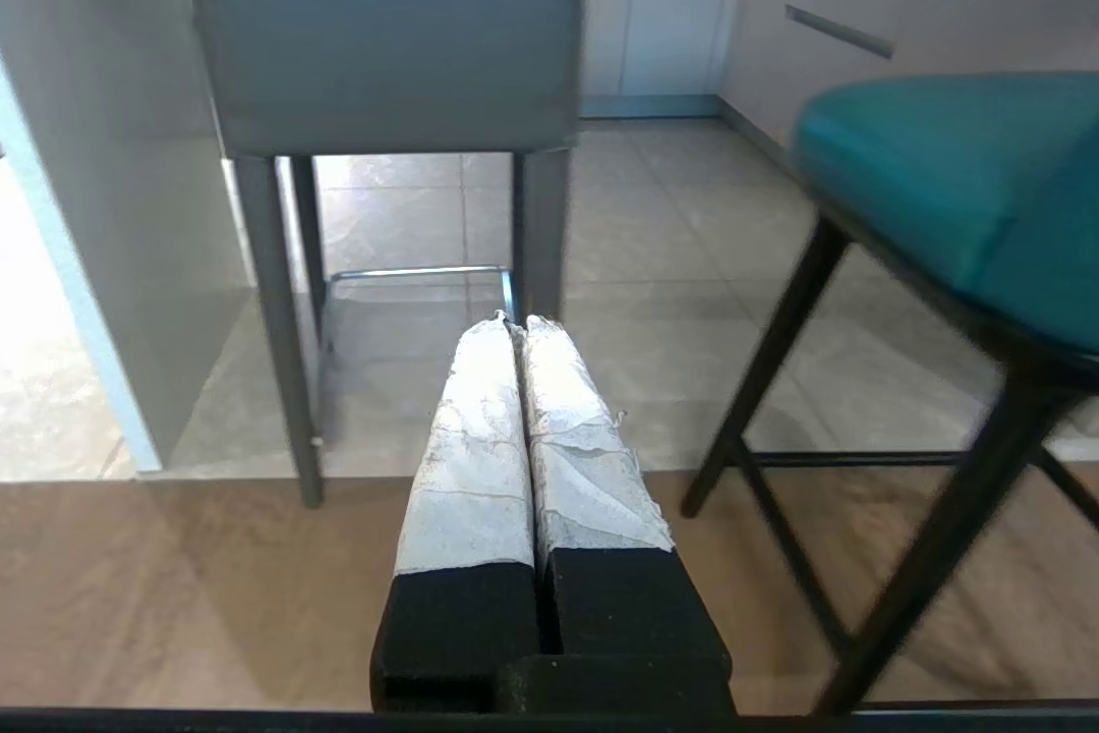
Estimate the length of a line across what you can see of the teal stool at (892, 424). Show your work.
Physical span ≈ 51.9 cm
Endpoints: (892, 79), (892, 655)
Span in pixels = 655 - 79 = 576 px
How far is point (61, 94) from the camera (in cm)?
82.2
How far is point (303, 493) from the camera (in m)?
0.996
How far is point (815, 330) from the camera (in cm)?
138.6
